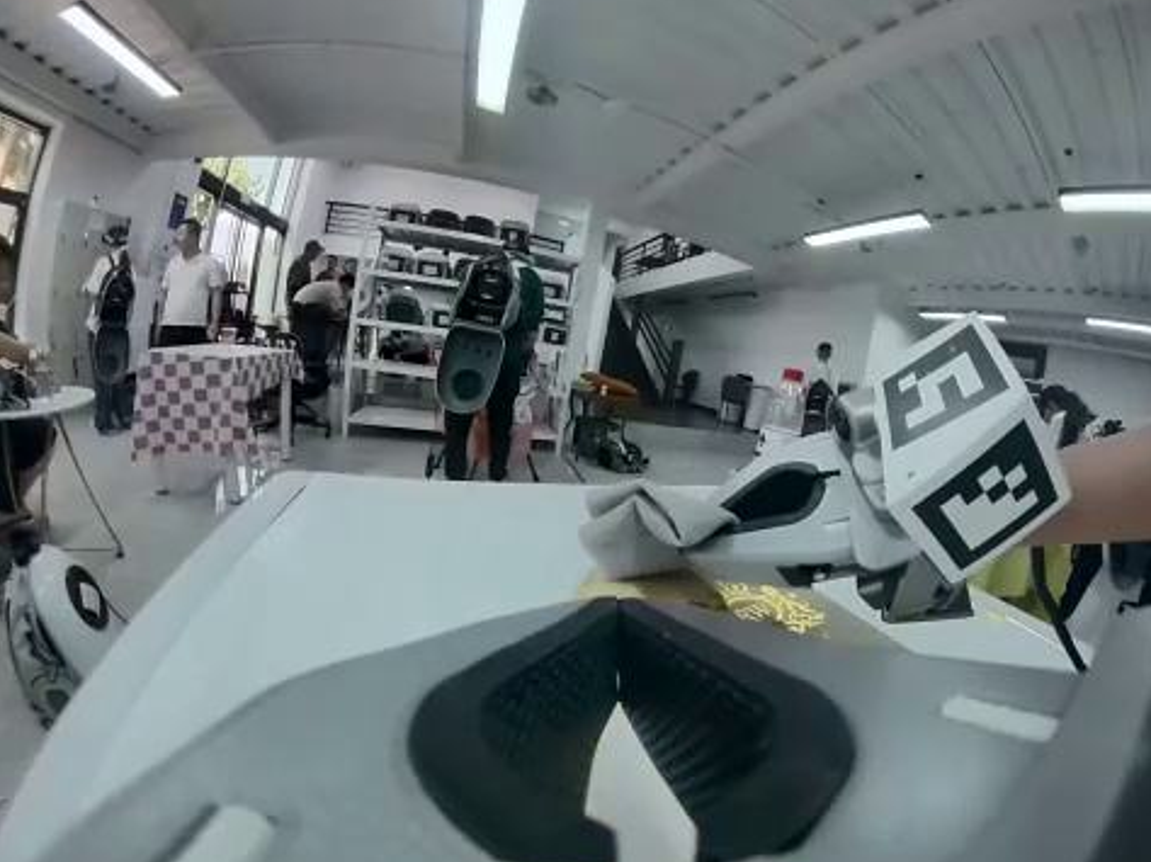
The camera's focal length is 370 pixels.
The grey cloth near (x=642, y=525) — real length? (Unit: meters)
0.093 meters

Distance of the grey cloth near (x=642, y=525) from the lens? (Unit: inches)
8.4 inches

